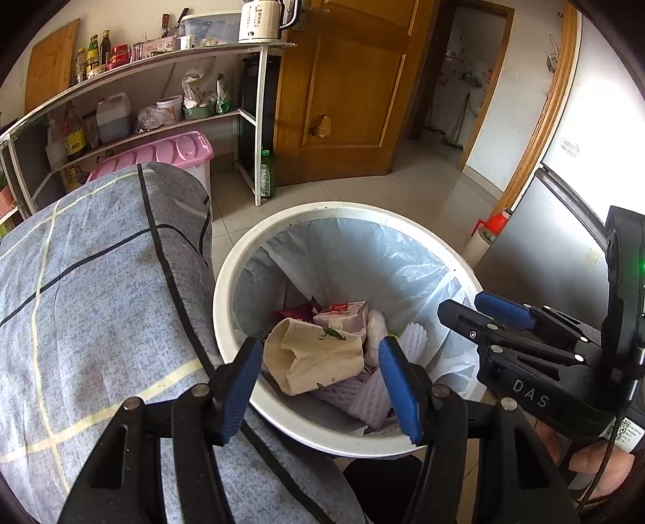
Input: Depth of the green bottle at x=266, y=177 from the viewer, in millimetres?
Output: 1017 mm
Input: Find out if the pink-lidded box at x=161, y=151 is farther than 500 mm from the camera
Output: Yes
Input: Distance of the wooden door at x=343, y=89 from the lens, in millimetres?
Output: 911 mm
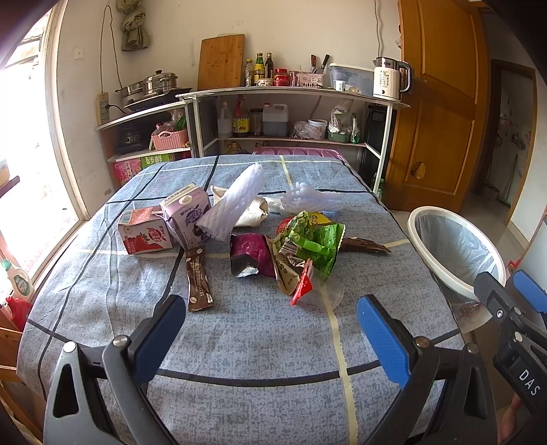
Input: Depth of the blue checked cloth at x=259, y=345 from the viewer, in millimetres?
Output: 158 mm
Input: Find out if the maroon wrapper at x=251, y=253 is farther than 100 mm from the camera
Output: Yes
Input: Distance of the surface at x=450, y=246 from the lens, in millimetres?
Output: 344 mm
